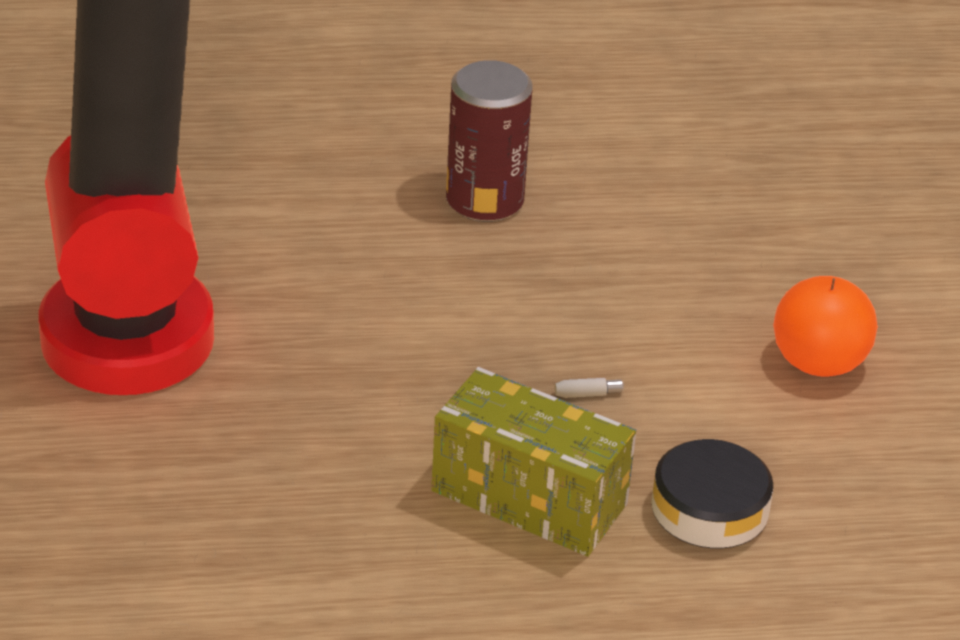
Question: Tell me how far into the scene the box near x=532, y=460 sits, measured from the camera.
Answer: 5.3 feet

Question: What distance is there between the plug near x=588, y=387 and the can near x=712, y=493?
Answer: 0.5 feet

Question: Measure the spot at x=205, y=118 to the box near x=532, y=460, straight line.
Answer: 1.9 feet

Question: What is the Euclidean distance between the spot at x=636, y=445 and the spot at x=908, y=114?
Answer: 1.7 feet

